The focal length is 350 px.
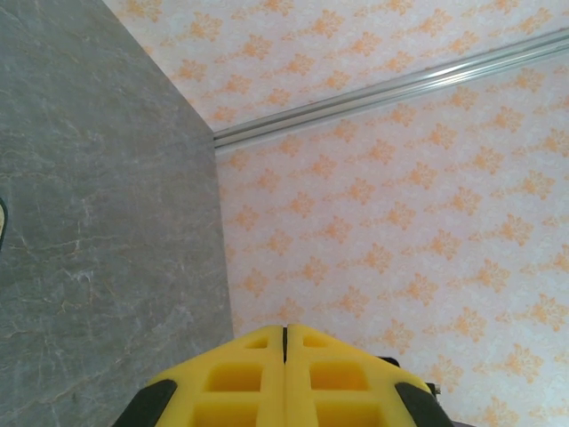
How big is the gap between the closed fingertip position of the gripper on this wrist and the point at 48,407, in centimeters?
26.7

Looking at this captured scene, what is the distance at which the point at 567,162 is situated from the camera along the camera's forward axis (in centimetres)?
63.4

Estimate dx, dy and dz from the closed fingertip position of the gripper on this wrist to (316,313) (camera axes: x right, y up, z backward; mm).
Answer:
(67, -155, -574)

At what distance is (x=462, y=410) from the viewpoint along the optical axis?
568 mm

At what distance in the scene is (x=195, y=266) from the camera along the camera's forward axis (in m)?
0.54

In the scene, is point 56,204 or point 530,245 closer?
point 56,204

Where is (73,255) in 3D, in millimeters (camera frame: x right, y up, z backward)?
(-188, -38, -316)

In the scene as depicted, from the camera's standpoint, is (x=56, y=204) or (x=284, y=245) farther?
(x=284, y=245)

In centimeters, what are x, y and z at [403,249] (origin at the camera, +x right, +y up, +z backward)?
(23.4, -6.7, -66.3)

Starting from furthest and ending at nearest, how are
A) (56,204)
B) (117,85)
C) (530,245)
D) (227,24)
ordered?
(530,245), (227,24), (117,85), (56,204)

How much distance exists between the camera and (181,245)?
1.701 ft

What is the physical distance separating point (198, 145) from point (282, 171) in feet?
0.63

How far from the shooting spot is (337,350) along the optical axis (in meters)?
0.08

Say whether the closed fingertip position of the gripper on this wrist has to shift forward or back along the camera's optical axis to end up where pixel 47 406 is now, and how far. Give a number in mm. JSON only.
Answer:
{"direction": "forward", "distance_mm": 167}

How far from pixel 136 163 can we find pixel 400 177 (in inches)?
19.58

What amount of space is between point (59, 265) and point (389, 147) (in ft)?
2.05

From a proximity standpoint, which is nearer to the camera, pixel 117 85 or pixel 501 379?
pixel 117 85

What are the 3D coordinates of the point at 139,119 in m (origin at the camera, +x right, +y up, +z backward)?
(-0.195, 0.131, -0.481)

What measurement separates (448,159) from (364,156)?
16.2cm

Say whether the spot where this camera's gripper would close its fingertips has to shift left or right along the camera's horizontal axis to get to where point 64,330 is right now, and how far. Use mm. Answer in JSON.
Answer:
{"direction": "left", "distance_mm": 181}

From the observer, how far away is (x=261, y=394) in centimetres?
6.0

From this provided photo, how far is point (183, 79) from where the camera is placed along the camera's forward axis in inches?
25.20

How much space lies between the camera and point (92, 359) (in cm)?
30.9

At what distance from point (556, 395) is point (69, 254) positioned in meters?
0.71

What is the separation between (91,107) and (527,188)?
716 millimetres

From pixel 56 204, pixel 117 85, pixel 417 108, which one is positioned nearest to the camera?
pixel 56 204

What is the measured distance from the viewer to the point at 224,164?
81.0 centimetres
